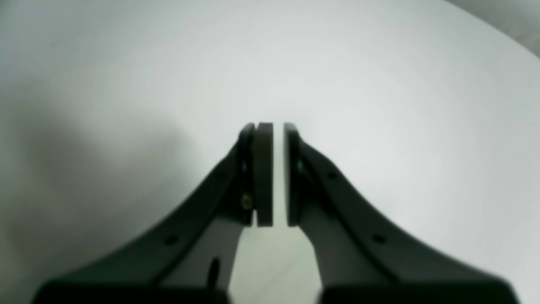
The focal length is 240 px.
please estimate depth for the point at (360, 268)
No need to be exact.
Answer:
2 inches
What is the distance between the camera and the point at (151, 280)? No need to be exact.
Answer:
2 inches
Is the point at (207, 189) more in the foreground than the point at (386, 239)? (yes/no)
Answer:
No
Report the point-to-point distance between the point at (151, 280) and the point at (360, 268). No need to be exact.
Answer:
2 inches
